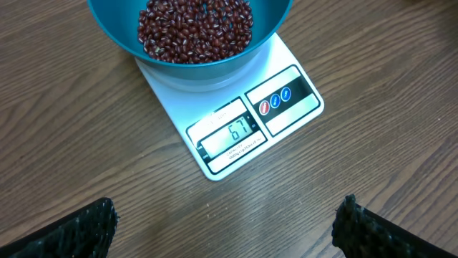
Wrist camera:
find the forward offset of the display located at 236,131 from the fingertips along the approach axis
I'd say 14.5 cm.

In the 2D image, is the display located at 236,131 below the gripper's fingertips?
No.

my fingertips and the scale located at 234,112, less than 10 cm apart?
no

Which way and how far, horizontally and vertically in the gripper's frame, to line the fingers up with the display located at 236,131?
It's 0.7 cm right and 3.6 cm down in the gripper's frame.

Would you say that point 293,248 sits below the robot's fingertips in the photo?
Yes.

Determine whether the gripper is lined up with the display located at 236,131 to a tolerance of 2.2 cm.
no

